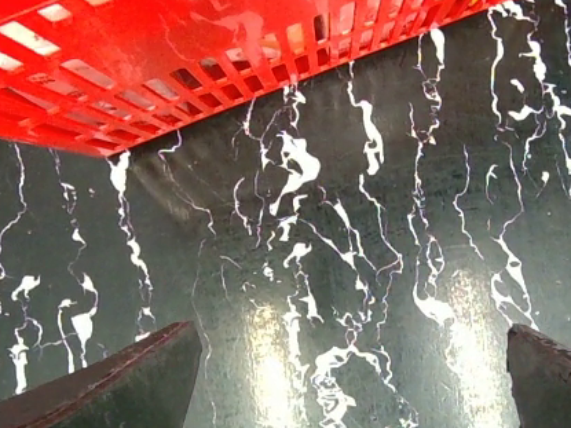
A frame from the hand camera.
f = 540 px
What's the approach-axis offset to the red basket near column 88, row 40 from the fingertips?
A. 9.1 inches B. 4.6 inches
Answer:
B
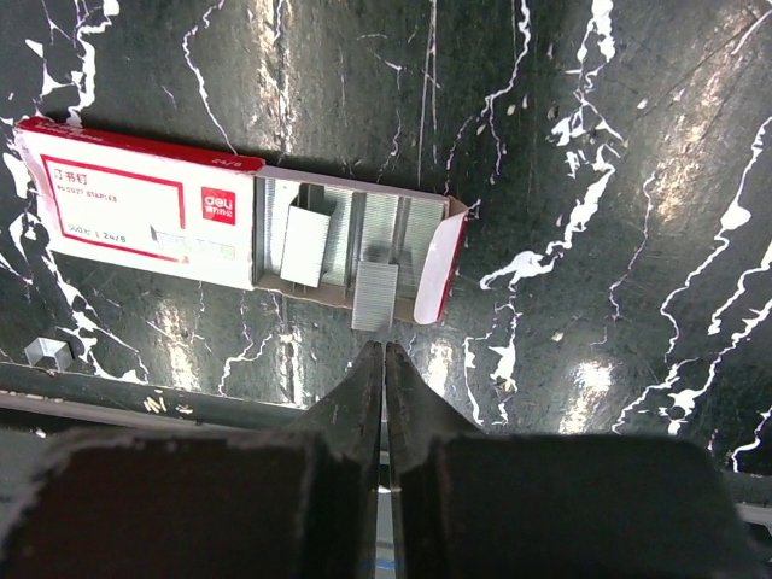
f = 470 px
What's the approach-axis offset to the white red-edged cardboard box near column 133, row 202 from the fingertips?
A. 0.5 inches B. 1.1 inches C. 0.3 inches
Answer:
B
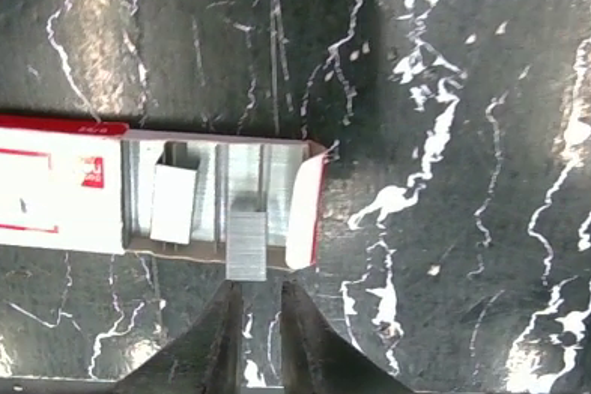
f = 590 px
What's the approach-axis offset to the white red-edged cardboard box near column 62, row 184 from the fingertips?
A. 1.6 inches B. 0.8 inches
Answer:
A
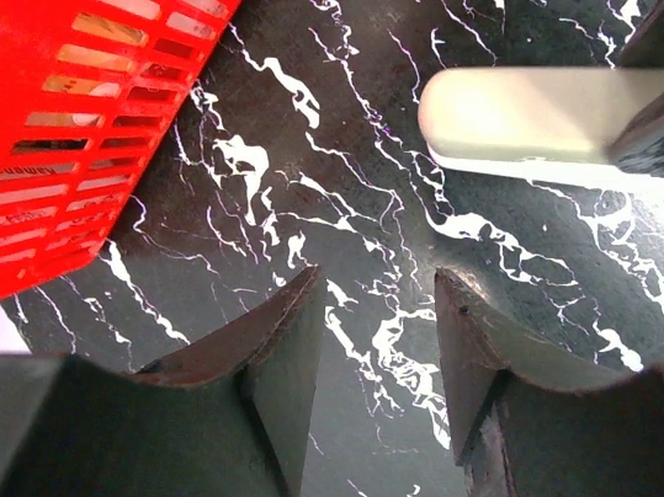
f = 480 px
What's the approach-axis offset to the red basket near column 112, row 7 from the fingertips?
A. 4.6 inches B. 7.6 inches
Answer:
A
